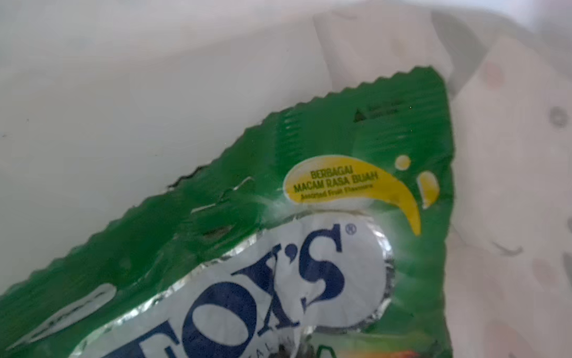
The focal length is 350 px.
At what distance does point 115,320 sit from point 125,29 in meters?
0.069

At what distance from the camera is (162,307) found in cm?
8.7

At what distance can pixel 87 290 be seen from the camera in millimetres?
90

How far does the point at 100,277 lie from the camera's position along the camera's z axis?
0.296 ft

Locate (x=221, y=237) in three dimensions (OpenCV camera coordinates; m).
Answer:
(-0.016, 0.013, 0.087)

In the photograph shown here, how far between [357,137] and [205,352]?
6.2 centimetres

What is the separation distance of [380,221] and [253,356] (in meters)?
0.044

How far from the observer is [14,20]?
0.091 meters

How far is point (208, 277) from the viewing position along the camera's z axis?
8.7 cm

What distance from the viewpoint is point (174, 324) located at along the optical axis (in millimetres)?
87

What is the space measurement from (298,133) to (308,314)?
42 millimetres

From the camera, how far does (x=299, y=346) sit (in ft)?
0.288

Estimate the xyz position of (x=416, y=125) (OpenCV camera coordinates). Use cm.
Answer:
(3.2, -1.3, 8.7)

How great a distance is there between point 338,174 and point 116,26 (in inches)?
2.67

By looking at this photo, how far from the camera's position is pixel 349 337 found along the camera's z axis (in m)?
0.092

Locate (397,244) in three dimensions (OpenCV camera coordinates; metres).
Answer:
(0.028, 0.015, 0.089)

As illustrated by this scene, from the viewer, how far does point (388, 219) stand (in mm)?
88
